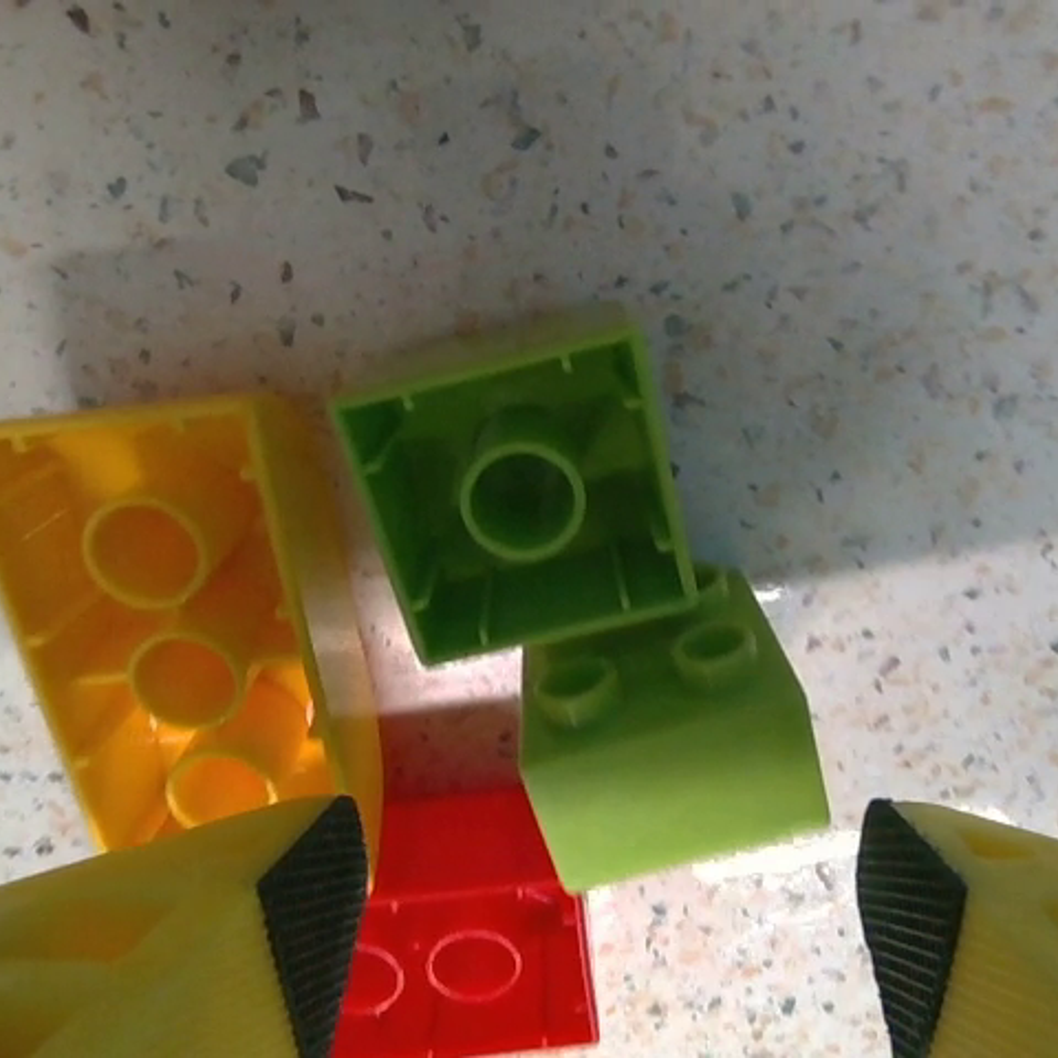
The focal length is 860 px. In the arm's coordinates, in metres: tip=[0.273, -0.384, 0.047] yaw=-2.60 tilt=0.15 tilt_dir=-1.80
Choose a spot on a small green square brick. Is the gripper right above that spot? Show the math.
Small green square brick: pixel (671, 754)
Going straight down, the gripper lands at: (609, 834)
Gap right in the image ≈ 0.006 m
Gap up in the image ≈ 0.010 m
Image right, in the arm's axes = (cos(yaw), sin(yaw)) = (cos(-2.60), sin(-2.60)) = (-0.857, -0.516)
Image up, in the arm's axes = (-sin(yaw), cos(yaw)) = (0.516, -0.857)
Move = gap right × image right + gap up × image up = 0.006 × (-0.857, -0.516) + 0.010 × (0.516, -0.857) = (0.000, -0.012) m
Target = tip + move = (0.273, -0.384) + (0.000, -0.012) = (0.273, -0.396) m
Length of the move = √(0.000² + (-0.012)²) = 0.012 m
Lined up (within 0.02 m)? 0.012 < 0.02, so yes
